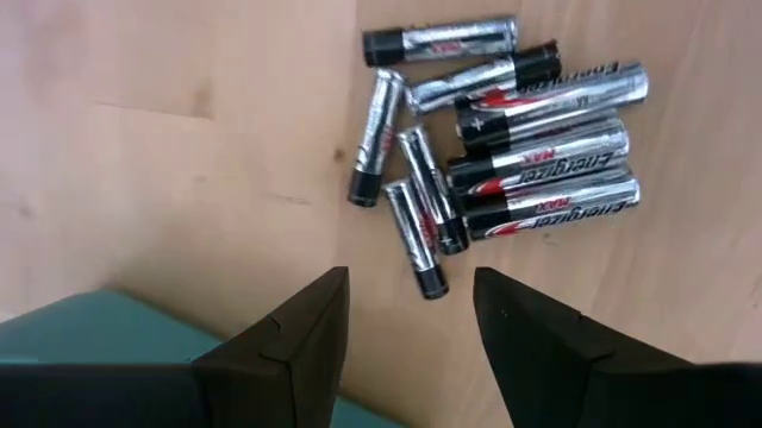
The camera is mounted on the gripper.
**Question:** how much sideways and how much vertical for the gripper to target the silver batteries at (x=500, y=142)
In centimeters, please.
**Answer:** 2.3 to the right / 3.8 up

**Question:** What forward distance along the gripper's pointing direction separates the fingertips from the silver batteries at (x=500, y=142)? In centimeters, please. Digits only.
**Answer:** 1.5

